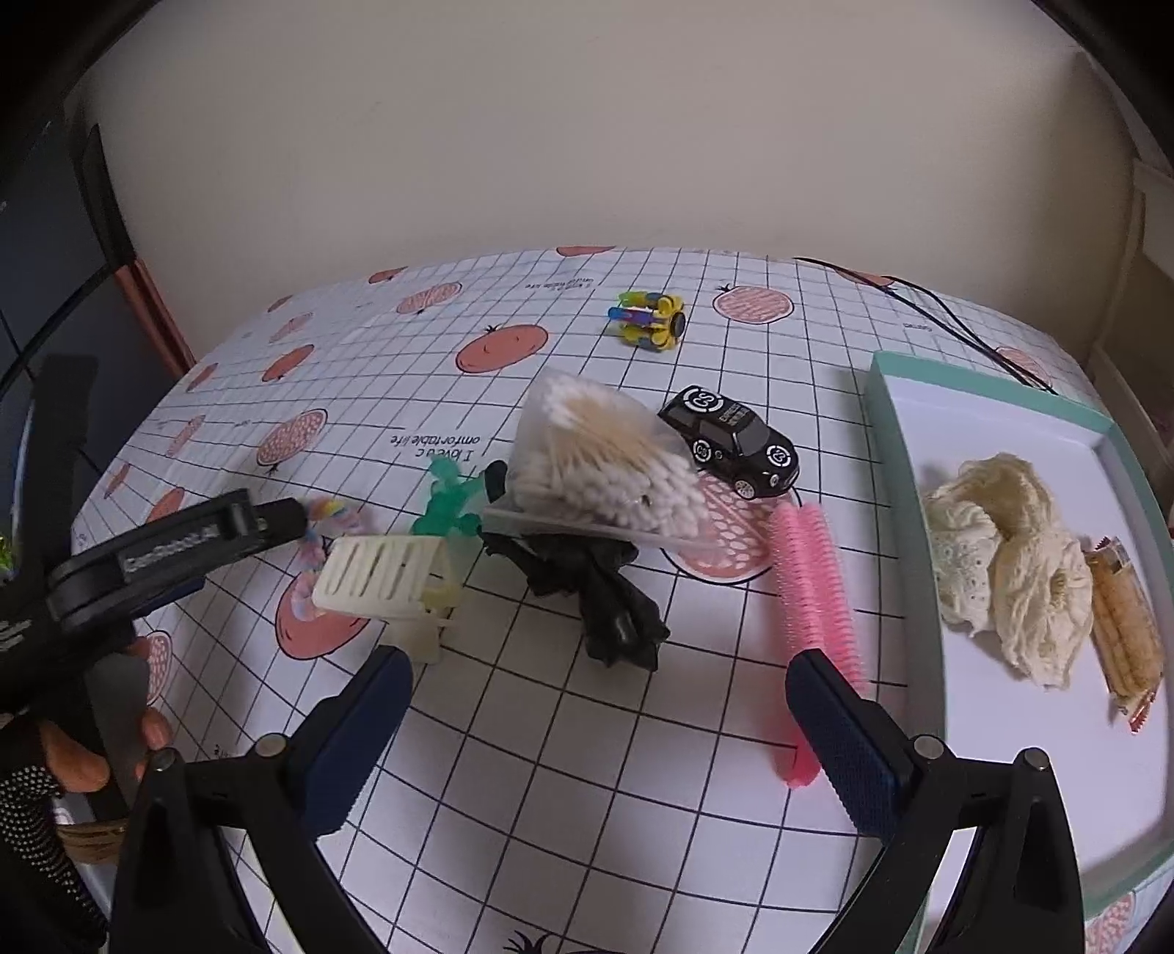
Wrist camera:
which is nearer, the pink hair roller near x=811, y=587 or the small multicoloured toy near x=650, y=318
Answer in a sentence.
Between the pink hair roller near x=811, y=587 and the small multicoloured toy near x=650, y=318, the one that comes first in depth is the pink hair roller.

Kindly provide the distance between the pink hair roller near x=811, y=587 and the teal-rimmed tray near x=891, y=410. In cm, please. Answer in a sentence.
A straight line from the pink hair roller near x=811, y=587 to the teal-rimmed tray near x=891, y=410 would be 11.0 cm long.

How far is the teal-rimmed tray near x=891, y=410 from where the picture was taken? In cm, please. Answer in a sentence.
The camera is separated from the teal-rimmed tray near x=891, y=410 by 18.1 cm.

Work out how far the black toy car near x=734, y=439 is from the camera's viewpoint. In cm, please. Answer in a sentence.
As far as I can tell, the black toy car near x=734, y=439 is 18.9 cm from the camera.

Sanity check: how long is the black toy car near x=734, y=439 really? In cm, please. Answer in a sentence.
A ruler laid along the black toy car near x=734, y=439 would read about 6.8 cm.

